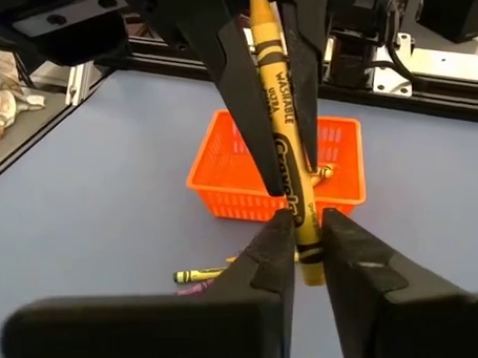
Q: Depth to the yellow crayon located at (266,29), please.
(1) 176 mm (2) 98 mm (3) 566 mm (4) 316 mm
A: (2)
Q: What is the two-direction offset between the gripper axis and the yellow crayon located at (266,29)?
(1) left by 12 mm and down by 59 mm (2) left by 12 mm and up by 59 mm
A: (2)
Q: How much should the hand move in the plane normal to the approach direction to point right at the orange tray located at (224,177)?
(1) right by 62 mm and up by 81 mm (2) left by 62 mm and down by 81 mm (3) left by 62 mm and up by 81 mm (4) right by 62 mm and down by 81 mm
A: (2)
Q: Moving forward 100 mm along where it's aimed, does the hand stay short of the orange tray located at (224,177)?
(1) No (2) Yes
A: (2)
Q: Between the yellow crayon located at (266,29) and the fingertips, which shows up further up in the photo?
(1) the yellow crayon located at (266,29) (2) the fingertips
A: (1)
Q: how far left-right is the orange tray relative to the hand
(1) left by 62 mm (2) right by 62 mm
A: (1)
